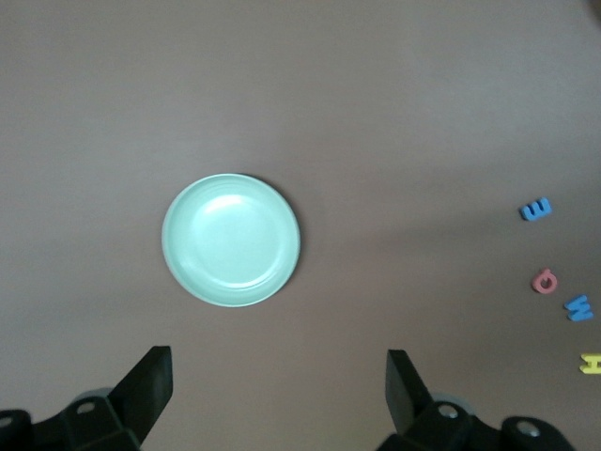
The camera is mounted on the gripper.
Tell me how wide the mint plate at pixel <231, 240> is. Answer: 204 mm
